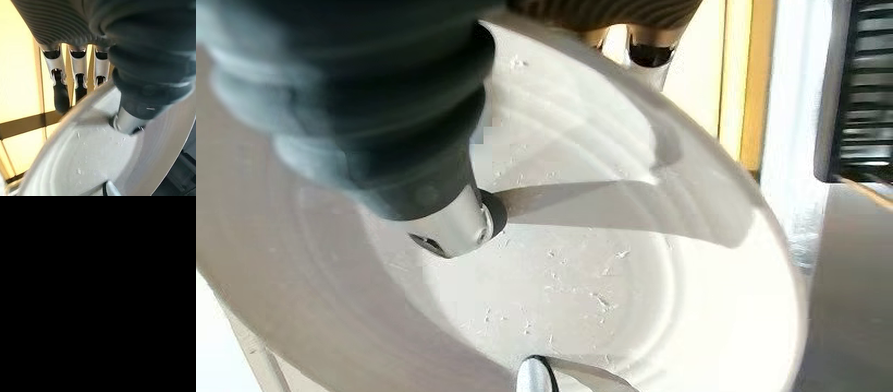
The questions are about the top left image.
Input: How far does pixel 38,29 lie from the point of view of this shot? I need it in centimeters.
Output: 7.8cm
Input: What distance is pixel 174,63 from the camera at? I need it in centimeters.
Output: 5.6cm
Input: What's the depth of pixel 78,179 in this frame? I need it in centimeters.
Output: 14.5cm
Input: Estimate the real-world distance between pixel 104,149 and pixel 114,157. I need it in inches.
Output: 1.3in
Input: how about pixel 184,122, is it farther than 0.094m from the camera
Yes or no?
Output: Yes
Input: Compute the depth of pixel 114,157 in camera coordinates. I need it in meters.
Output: 0.174m
